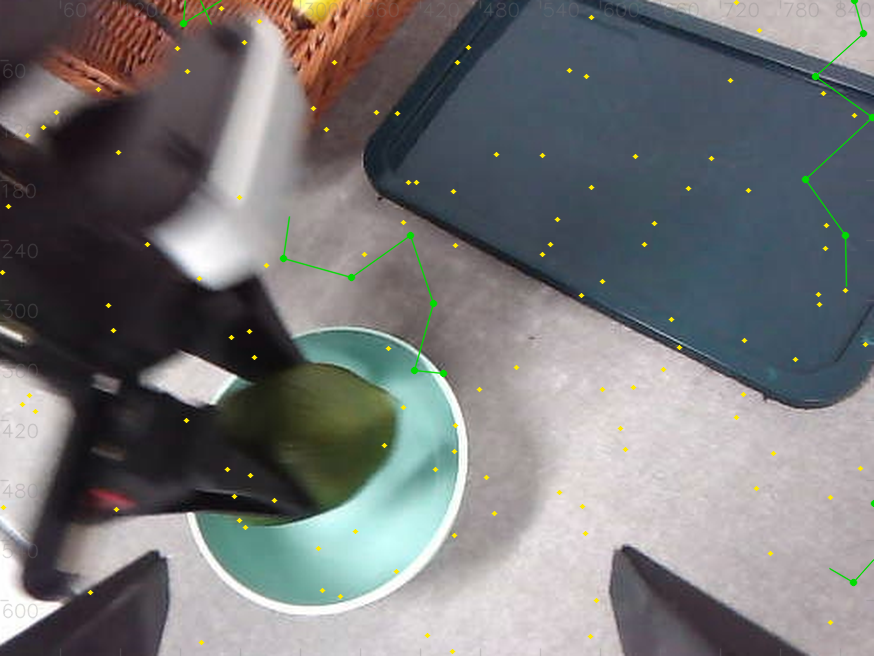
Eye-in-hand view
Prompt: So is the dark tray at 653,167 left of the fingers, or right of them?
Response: right

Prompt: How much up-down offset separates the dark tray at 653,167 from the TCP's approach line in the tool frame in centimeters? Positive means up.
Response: 3.4

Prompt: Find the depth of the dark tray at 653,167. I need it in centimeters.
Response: 38.6

